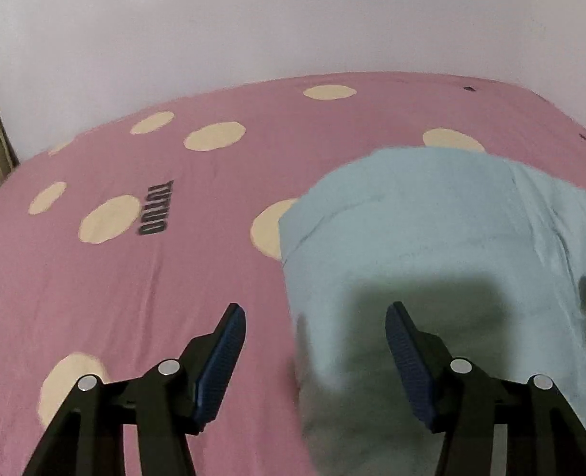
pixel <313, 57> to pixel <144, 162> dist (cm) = 47.0
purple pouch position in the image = not found
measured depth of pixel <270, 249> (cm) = 29.7
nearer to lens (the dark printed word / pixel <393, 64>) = dark printed word
